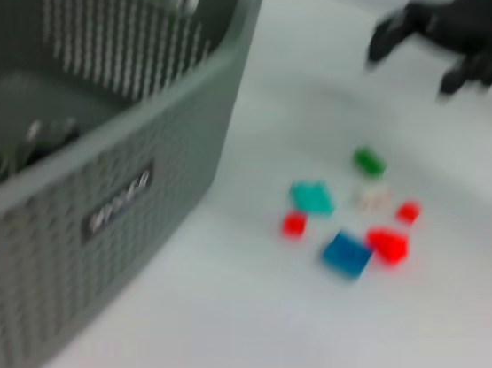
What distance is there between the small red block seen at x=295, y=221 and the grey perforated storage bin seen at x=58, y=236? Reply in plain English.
In the real scene, the small red block seen at x=295, y=221 and the grey perforated storage bin seen at x=58, y=236 are separated by 223 millimeters, point to point.
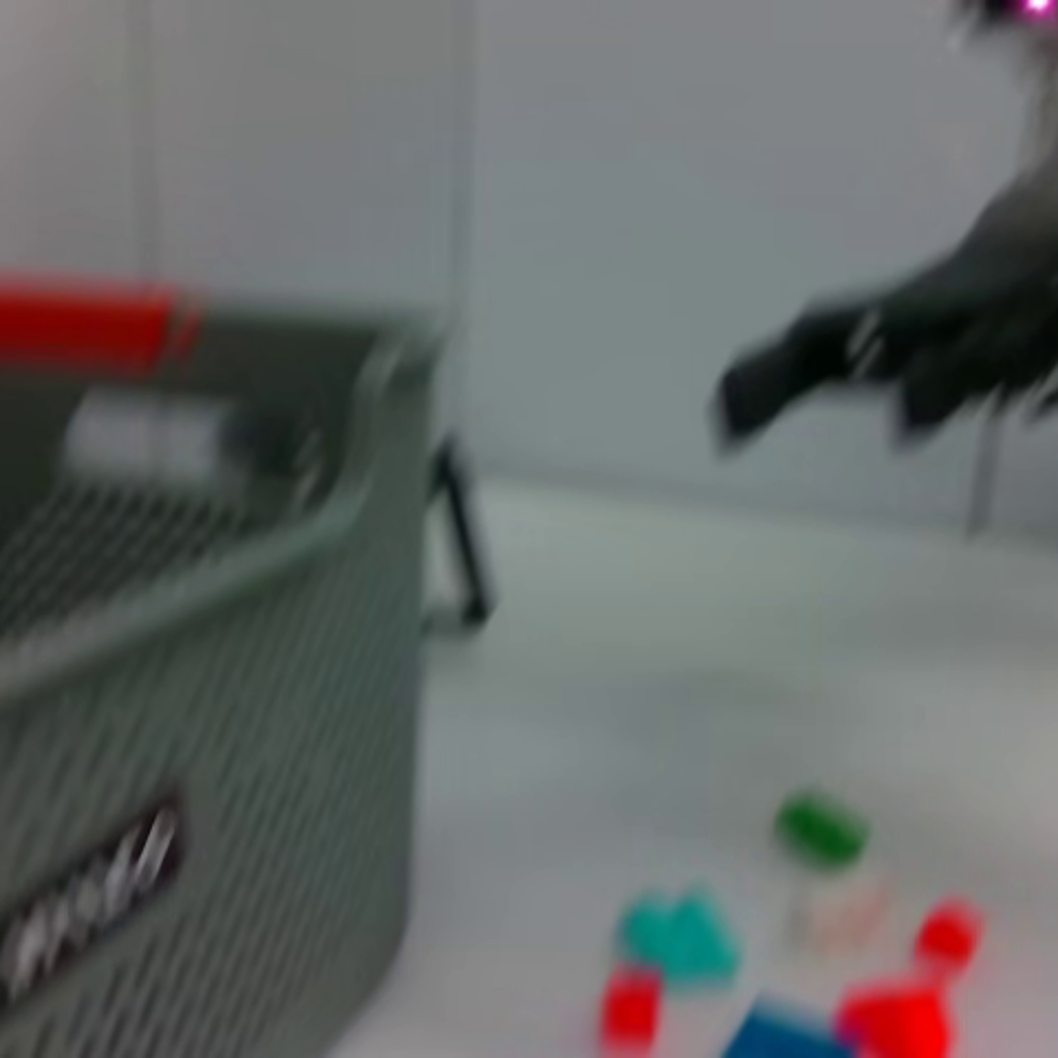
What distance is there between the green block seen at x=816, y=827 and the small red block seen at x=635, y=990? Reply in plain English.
In the real scene, the green block seen at x=816, y=827 and the small red block seen at x=635, y=990 are separated by 125 millimeters, point to point.
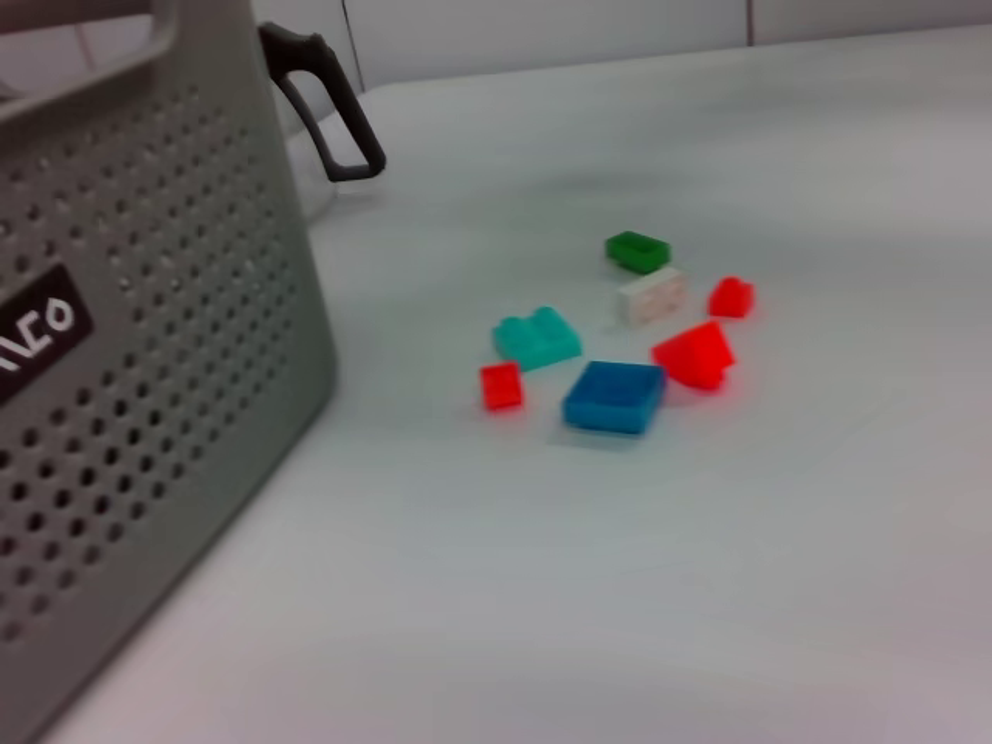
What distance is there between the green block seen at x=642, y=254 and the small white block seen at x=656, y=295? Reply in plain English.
In the real scene, the green block seen at x=642, y=254 and the small white block seen at x=656, y=295 are separated by 42 millimeters, point to point.
